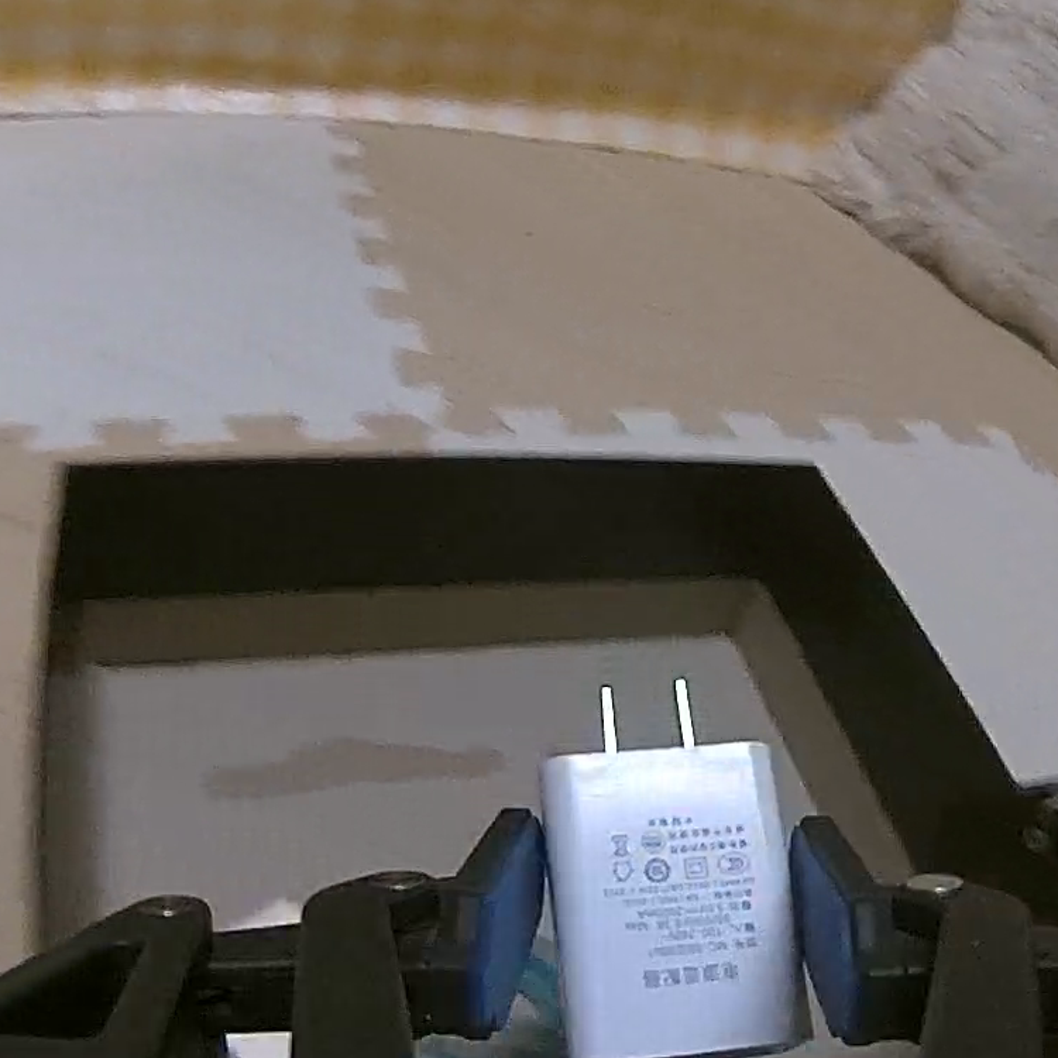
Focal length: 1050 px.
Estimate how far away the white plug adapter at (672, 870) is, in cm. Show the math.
Actual size ~ 3.3 cm
Edge pixels: (551, 883), (787, 858)
Apparent size = sqrt((787 - 551)**2 + (883 - 858)**2) = 237 px
Depth = focal length * actual size / apparent size = 1050 * 3.3 / 237 = 14.6 cm
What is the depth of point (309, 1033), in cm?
7.4
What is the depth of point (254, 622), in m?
0.256
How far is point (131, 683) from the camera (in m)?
0.244
